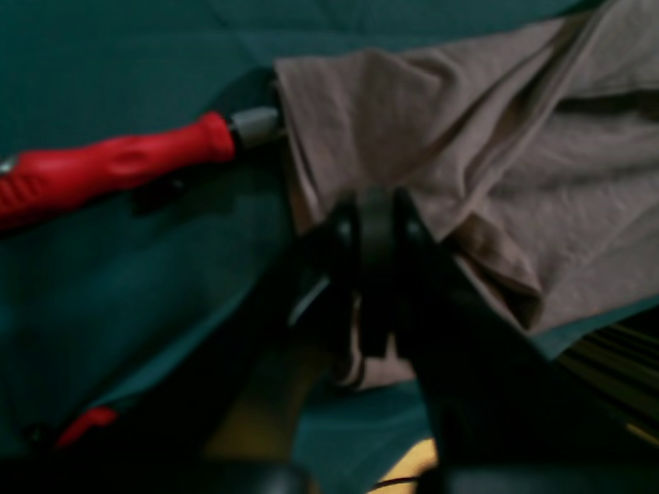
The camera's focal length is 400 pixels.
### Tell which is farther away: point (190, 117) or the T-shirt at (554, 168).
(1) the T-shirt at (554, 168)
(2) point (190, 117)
(1)

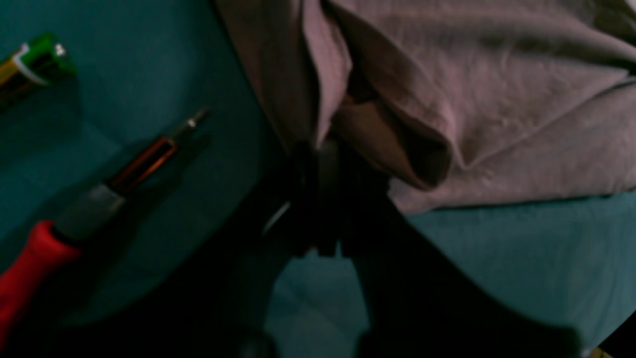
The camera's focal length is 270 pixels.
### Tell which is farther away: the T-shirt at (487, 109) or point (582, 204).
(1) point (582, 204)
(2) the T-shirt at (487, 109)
(1)

